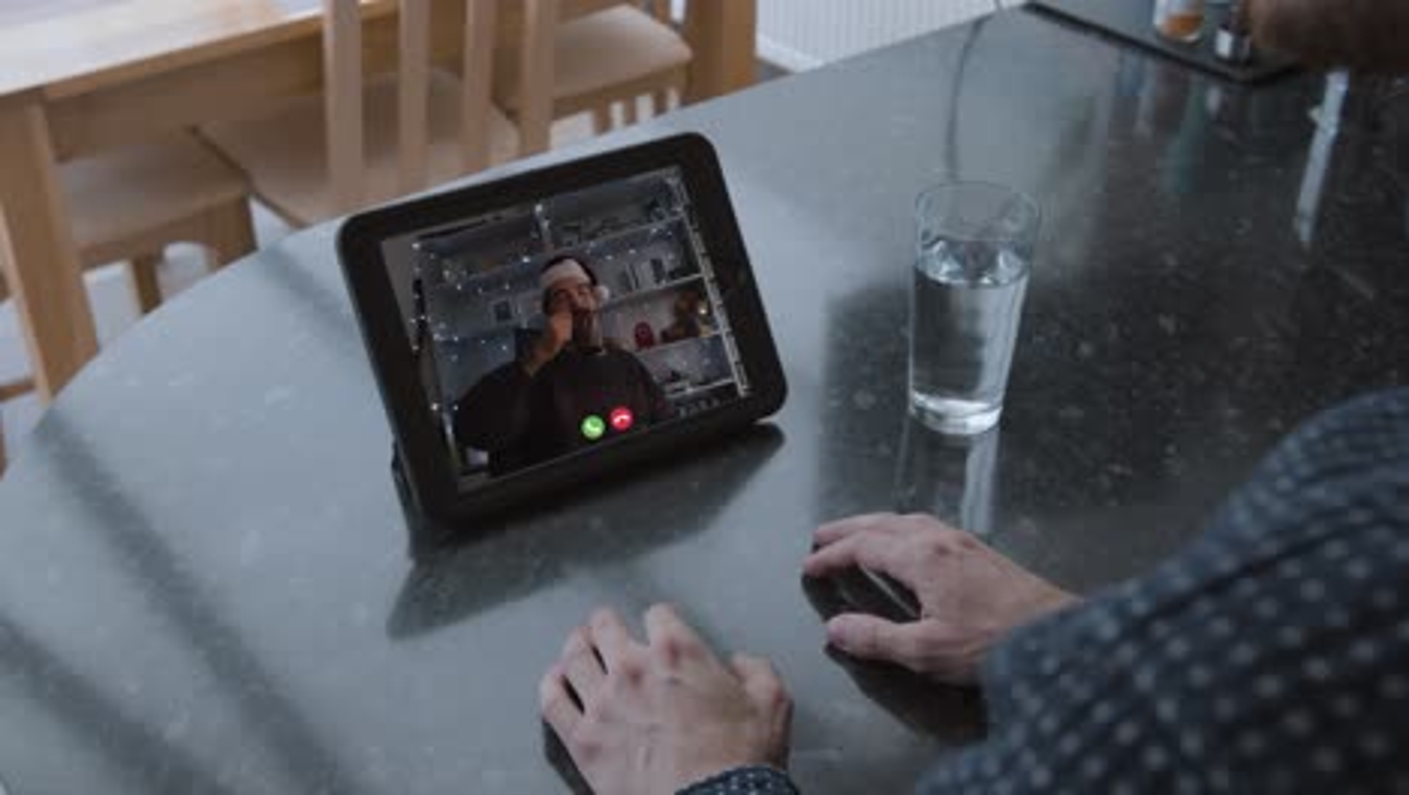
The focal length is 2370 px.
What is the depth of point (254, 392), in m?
1.381
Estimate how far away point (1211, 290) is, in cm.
148.8
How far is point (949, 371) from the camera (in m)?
1.351
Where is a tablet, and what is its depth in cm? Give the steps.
Location: (558, 326)
Endpoints: (377, 380), (751, 269)
Size in the image = √((751 - 377)² + (380 - 269)²) = 390 px
True size ≈ 21.3 cm
Depth = focal length · true size / size in the image = 2370 · 21.3 / 390 = 129.4 cm
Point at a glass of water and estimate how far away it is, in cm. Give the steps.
Location: (967, 299)
Endpoints: (949, 432), (982, 185)
Size in the image = √((982 - 949)² + (432 - 185)²) = 249 px
True size ≈ 14.3 cm
Depth = focal length · true size / size in the image = 2370 · 14.3 / 249 = 136.1 cm
